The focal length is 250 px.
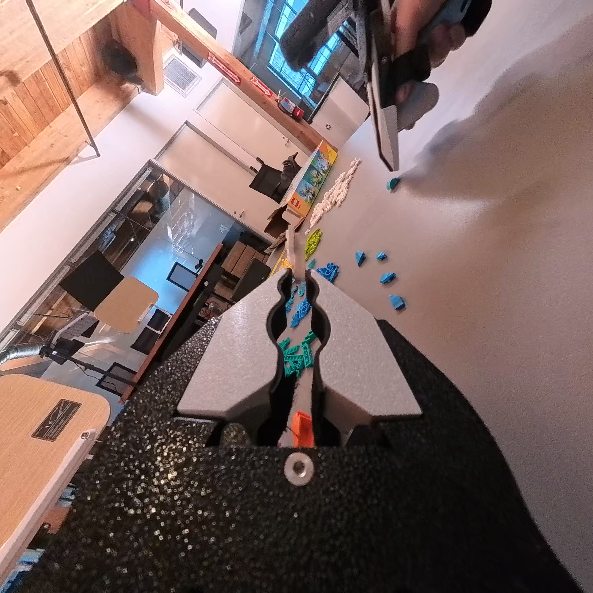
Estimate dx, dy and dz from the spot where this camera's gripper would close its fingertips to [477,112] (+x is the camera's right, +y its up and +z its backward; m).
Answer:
(0.174, 0.161, -0.086)

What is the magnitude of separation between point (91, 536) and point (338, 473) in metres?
0.045

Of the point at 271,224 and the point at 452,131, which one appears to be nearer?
the point at 452,131

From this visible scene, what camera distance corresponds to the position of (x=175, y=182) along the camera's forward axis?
3.951 metres

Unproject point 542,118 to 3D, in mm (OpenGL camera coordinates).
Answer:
(167, 121, -169)

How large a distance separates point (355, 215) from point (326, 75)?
5793 millimetres

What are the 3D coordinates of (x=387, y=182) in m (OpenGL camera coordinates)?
(0.122, 0.154, -0.335)

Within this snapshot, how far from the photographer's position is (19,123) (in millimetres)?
2856

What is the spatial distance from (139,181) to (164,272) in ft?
4.653

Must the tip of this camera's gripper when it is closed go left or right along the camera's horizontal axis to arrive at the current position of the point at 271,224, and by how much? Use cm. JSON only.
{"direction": "left", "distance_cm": 8.0}

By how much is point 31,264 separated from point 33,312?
599mm

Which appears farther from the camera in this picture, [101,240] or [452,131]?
[101,240]

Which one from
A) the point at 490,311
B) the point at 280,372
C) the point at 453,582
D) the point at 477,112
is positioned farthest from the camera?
the point at 477,112

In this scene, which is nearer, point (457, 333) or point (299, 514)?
point (299, 514)

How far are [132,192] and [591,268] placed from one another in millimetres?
4652

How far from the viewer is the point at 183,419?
0.062 meters

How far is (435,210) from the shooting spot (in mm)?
216

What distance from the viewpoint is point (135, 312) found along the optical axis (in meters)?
1.564

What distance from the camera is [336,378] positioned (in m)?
0.073

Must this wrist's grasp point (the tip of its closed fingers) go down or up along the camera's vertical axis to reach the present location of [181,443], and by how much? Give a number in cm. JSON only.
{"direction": "down", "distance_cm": 4.9}

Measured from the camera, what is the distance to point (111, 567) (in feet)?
0.126

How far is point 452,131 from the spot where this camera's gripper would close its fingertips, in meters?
0.254

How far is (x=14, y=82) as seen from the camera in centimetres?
220.5

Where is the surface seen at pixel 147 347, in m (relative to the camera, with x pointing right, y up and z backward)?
(-1.438, -0.493, -2.400)

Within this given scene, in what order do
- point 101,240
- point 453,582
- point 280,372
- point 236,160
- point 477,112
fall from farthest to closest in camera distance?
point 236,160 > point 101,240 > point 477,112 > point 280,372 > point 453,582

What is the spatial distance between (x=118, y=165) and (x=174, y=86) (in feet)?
5.559

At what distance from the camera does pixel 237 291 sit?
2.103 ft
